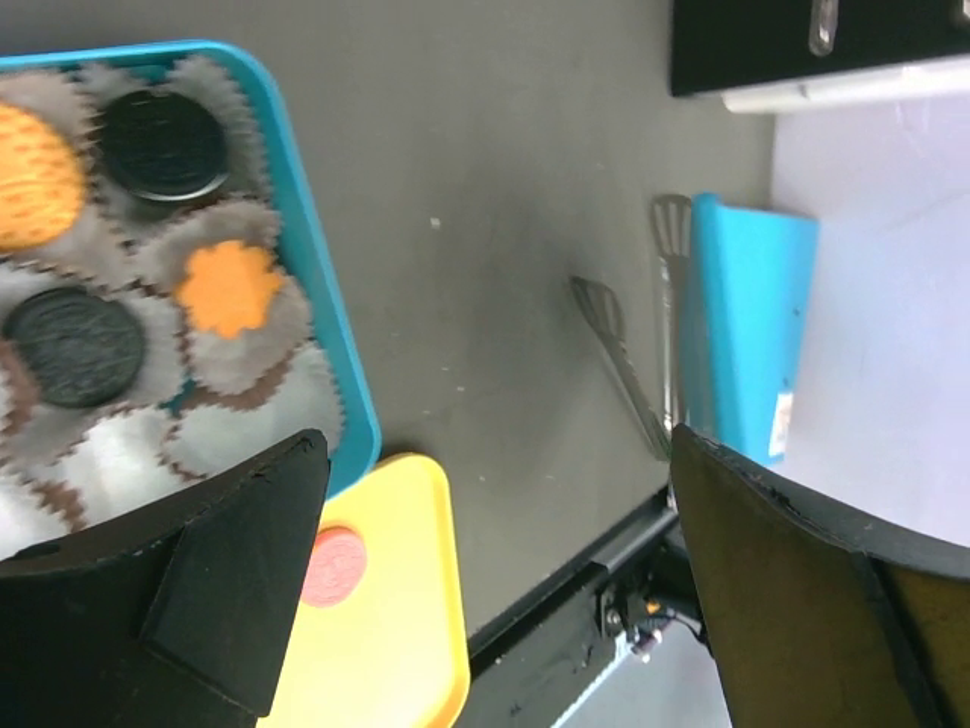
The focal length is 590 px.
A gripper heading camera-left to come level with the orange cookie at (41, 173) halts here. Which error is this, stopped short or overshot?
Stopped short.
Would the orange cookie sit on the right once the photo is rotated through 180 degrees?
Yes.
